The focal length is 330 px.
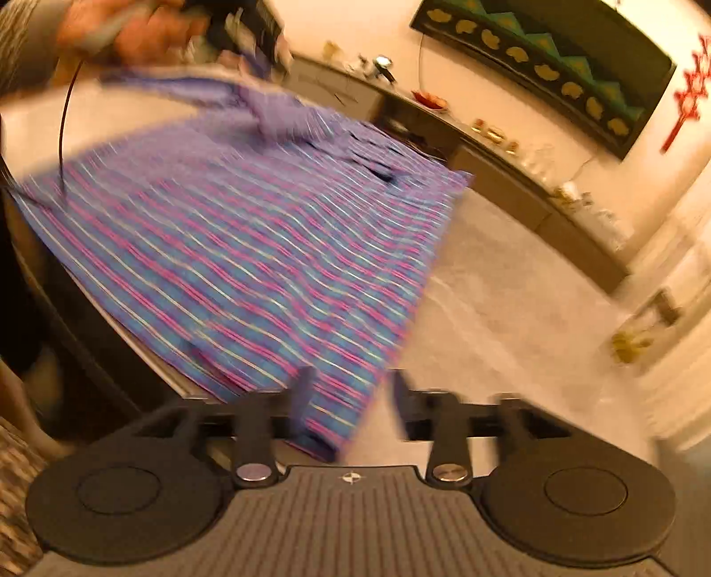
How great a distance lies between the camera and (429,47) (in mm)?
1559

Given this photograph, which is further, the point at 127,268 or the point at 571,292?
the point at 571,292

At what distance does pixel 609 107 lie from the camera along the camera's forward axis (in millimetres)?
1251

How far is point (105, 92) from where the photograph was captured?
0.41 m

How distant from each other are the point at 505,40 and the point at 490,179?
0.87 metres

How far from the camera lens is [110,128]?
33.8 cm

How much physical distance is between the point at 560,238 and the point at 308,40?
207.6 cm

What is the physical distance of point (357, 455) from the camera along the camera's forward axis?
0.663 feet

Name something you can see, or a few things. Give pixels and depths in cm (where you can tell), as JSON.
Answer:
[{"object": "glass jar", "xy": [630, 341]}, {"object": "long TV cabinet", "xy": [510, 168], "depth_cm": 153.7}]

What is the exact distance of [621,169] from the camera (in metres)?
1.47

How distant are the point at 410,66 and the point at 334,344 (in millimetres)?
2082

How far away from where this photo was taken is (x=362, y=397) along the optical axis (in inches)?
8.84

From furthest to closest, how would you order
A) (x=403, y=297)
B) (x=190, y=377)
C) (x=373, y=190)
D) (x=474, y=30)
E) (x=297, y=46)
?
(x=297, y=46) → (x=474, y=30) → (x=373, y=190) → (x=403, y=297) → (x=190, y=377)

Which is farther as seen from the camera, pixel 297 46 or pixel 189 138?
pixel 297 46

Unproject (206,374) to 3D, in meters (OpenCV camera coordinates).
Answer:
(-0.097, 0.048, 0.196)

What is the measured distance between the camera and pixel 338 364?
0.24 metres

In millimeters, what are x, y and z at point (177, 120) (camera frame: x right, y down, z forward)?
(-279, -280, 411)

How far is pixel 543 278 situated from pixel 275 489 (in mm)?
592
